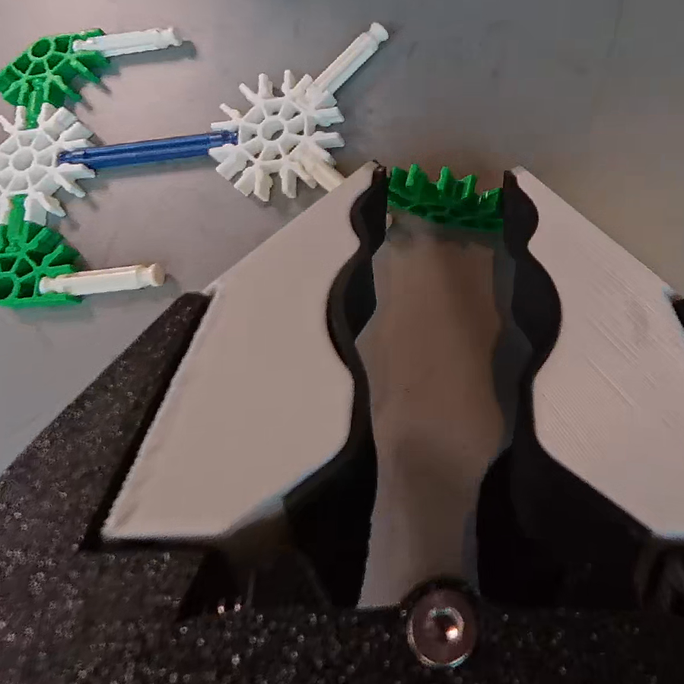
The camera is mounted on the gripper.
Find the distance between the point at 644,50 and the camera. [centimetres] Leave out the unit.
14.7
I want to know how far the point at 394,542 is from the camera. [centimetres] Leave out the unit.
15.3
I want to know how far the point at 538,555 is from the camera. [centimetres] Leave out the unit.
14.2
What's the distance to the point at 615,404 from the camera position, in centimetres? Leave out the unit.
7.5
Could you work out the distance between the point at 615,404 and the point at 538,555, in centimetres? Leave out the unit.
7.8
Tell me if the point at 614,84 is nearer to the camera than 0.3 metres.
yes
